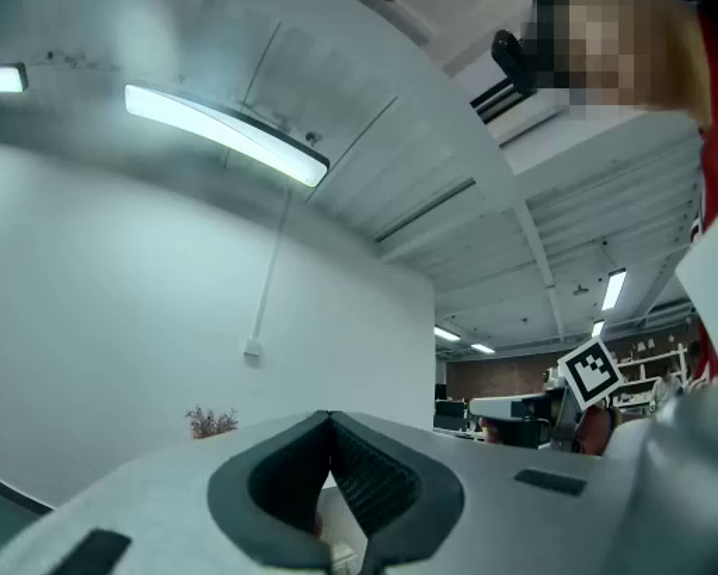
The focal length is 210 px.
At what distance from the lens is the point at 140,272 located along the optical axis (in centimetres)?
81.0

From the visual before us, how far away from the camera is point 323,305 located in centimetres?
155.7

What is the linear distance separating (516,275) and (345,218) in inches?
90.85

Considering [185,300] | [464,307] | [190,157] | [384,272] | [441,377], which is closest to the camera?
[185,300]

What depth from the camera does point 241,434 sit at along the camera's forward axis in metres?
0.069

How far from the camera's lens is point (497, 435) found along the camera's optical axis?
22.6cm

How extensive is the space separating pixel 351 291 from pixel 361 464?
5.636 ft

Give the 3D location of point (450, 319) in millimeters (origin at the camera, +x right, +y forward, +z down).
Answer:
(1859, 4130, 608)

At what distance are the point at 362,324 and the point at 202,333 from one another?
119.9cm

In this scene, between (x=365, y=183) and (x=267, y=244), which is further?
(x=365, y=183)

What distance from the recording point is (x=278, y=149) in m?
0.953

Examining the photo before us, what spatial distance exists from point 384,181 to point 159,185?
1611mm

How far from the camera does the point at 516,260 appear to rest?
225.9 centimetres

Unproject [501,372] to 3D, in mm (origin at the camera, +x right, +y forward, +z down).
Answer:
(3738, 4780, 2086)

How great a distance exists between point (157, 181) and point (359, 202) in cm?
154.1

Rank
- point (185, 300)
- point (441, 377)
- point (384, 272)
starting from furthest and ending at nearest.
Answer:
point (441, 377), point (384, 272), point (185, 300)

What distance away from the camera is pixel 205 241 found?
1115 millimetres

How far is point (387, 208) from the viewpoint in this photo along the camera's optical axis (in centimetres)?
180.6

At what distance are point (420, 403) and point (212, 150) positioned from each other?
291.0 centimetres

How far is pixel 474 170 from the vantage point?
1.187 meters

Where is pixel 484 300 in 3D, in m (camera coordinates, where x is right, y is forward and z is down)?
(2.040, 3.245, 0.184)

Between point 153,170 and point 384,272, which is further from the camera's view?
point 384,272

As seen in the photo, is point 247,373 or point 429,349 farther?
point 429,349
